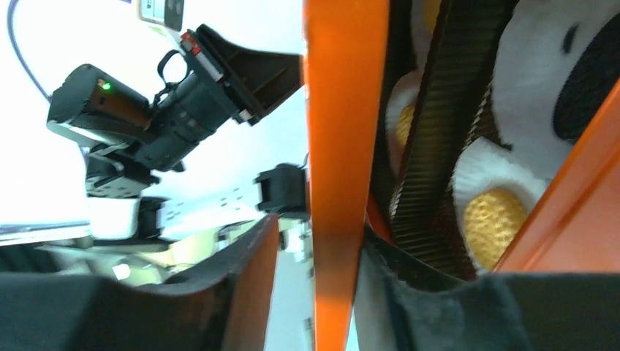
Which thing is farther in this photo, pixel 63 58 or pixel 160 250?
pixel 63 58

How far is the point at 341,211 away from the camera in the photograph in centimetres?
9.9

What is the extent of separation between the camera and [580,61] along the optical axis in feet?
0.384

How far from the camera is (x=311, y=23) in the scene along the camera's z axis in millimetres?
64

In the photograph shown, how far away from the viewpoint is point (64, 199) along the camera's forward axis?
818mm

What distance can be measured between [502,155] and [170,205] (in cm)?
51.9

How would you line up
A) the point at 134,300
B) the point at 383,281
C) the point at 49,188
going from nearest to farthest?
1. the point at 134,300
2. the point at 383,281
3. the point at 49,188

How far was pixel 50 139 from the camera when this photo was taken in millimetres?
732

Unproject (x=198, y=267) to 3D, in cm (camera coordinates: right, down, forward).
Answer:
(-3.1, 2.4, 8.5)

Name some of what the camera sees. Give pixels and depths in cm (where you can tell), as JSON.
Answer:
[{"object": "black cookie", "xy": [593, 80]}, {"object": "golden cookie", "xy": [491, 219], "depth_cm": 18.9}]

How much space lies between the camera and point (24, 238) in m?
0.820

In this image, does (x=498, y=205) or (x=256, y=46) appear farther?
(x=256, y=46)

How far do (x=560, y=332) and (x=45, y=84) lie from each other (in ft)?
2.918

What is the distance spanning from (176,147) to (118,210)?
0.602ft

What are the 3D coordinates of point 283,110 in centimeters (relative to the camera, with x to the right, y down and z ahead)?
(-7.3, -17.0, 77.6)

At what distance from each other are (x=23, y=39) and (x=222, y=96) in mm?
616

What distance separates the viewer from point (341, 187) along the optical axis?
0.092 metres

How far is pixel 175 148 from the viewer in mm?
321
